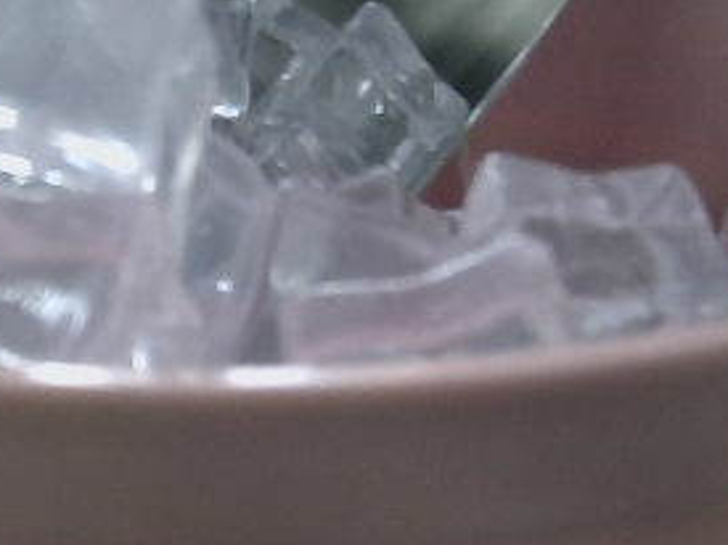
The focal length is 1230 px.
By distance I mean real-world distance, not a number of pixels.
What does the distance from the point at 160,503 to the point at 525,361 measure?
0.03m

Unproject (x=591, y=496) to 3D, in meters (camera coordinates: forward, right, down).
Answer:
(0.096, 0.018, 0.017)

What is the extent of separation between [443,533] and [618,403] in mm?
17

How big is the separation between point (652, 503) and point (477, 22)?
0.439ft

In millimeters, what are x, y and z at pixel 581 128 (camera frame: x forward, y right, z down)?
(236, 40, -26)

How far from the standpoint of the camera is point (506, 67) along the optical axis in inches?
8.29

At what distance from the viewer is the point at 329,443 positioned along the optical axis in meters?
0.09

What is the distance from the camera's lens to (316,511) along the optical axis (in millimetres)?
91

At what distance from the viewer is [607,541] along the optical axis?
100 mm

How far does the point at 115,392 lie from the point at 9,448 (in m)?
0.01

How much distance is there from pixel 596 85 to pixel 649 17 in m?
0.01

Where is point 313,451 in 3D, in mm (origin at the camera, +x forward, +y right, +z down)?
(87, -4, 13)

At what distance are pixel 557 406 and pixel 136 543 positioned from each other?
33mm

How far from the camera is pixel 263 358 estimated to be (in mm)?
121

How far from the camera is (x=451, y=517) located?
94 mm

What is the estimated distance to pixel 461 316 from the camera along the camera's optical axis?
11.6cm

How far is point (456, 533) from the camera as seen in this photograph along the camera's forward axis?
0.10 meters

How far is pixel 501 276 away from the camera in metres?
0.12
